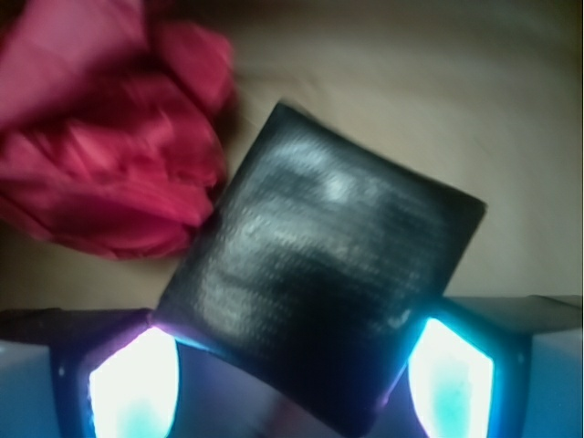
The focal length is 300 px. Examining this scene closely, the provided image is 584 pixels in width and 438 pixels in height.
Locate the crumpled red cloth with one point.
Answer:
(110, 137)

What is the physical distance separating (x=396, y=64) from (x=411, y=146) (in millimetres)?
22

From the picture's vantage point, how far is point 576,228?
64mm

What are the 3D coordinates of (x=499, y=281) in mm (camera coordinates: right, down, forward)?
(51, 13, 65)

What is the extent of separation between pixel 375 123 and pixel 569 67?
52mm

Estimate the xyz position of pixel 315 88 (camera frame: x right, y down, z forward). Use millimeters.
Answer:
(10, -35, 77)

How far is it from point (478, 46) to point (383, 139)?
3.3 centimetres

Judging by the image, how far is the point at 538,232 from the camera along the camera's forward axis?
65 mm

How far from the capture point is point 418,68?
73 millimetres

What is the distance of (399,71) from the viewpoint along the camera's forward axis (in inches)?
2.91

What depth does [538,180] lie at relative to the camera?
6.7cm

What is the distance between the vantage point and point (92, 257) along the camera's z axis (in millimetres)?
82

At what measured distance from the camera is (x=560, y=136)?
0.219 feet

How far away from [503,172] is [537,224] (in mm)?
14

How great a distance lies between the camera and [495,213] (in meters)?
0.07
